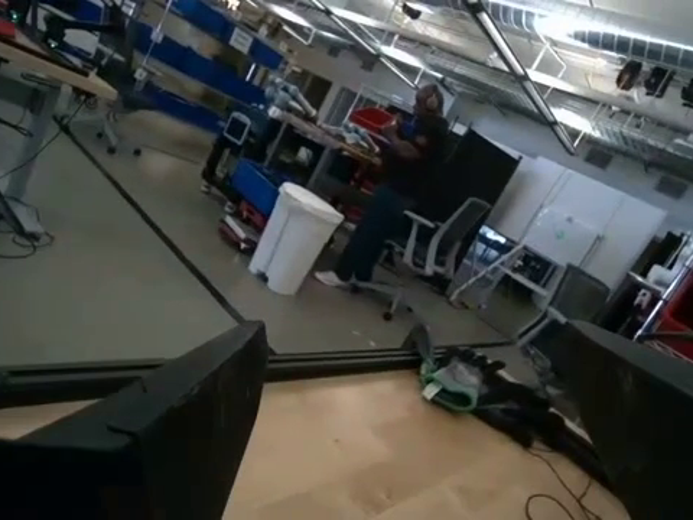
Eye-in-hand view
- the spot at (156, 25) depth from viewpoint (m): 3.615
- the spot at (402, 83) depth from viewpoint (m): 5.162
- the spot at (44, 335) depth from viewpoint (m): 1.687
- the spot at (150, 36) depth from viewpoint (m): 3.606
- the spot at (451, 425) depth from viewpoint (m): 0.583
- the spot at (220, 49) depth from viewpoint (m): 3.935
